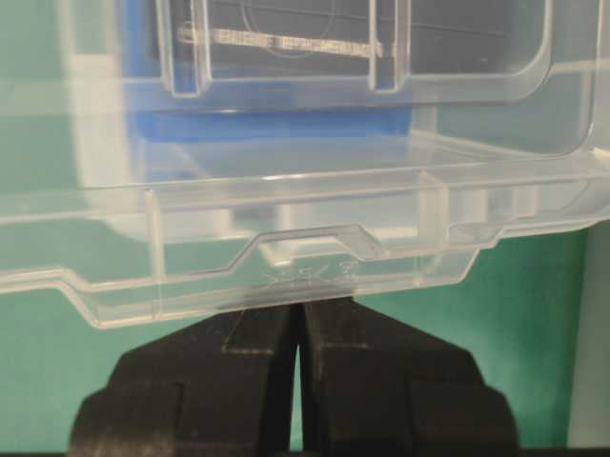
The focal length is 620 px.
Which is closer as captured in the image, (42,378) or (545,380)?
(42,378)

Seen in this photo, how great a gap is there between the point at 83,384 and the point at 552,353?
318 millimetres

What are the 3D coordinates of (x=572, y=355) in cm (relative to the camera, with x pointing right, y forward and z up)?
(19.7, 44.9, -8.6)

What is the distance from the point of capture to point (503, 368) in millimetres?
436

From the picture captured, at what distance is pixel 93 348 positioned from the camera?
0.358m

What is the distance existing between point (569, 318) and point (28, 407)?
362mm

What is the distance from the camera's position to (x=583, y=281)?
1.440 feet

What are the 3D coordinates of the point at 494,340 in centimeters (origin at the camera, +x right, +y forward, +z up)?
(13.4, 43.0, -7.2)

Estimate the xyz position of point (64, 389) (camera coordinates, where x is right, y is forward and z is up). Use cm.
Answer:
(-13.8, 36.0, -8.9)

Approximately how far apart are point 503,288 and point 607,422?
4.79 inches

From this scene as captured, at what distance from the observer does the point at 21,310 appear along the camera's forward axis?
0.347 meters

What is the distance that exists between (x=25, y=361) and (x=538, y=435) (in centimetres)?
35.6

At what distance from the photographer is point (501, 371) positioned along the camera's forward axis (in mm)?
436

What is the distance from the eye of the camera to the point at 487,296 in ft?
1.384

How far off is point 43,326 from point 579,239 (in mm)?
352

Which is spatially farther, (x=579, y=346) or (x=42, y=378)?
(x=579, y=346)

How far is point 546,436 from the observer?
0.458 metres

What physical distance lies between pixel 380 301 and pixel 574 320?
0.153 meters

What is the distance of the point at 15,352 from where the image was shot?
0.351 meters

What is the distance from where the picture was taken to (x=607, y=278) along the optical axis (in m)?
0.420
